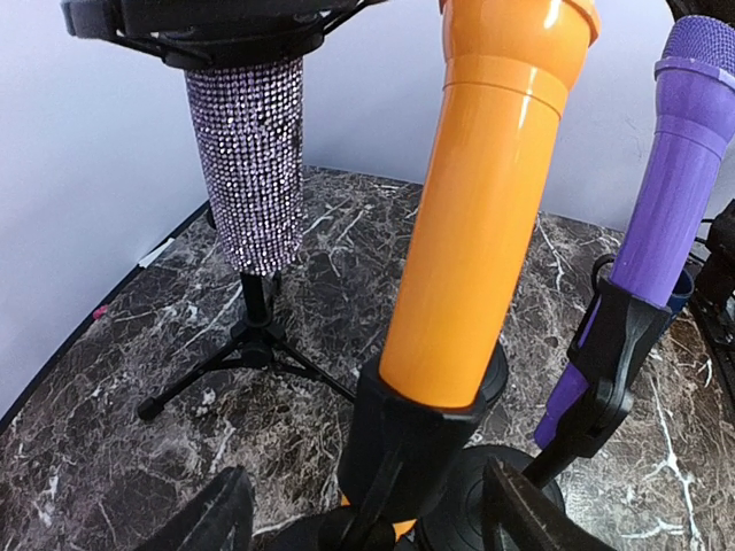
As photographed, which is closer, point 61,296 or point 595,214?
point 61,296

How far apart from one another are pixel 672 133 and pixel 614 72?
51.0 centimetres

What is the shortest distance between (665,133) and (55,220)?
47.0 cm

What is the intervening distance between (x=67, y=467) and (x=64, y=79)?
1.137 ft

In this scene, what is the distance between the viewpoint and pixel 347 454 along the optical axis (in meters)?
0.125

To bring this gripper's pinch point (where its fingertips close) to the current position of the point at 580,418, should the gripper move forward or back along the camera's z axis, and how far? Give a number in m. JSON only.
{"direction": "forward", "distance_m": 0.046}

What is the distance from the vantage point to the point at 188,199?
0.532 meters

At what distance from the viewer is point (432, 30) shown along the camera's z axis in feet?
1.732

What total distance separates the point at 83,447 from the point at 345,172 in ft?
1.754

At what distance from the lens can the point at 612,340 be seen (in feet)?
0.476

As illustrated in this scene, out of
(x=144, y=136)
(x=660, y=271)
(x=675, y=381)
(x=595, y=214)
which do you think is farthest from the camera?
(x=595, y=214)

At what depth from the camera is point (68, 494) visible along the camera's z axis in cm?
21.3

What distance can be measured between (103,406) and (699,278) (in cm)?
73.8

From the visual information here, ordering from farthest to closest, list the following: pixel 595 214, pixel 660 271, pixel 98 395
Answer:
1. pixel 595 214
2. pixel 98 395
3. pixel 660 271

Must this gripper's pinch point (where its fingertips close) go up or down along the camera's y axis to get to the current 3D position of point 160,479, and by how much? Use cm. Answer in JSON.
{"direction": "down", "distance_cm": 9.5}

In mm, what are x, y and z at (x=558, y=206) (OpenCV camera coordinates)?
(358, -127, 635)

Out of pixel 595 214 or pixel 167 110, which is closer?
pixel 167 110

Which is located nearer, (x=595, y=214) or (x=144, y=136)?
(x=144, y=136)

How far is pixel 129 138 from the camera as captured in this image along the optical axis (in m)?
0.382

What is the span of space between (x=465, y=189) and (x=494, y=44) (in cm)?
3.9

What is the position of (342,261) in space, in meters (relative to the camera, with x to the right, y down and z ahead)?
(-0.018, -0.019, 0.451)

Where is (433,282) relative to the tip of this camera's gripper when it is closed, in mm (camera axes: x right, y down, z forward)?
(18, -53, 12)

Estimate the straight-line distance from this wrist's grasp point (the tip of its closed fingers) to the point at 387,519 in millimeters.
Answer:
27

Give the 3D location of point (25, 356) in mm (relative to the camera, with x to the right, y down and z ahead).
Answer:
(-328, 78, 287)

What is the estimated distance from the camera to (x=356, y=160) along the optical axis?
0.706 meters

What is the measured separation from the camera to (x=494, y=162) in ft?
0.305

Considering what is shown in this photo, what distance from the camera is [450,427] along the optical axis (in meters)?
0.106
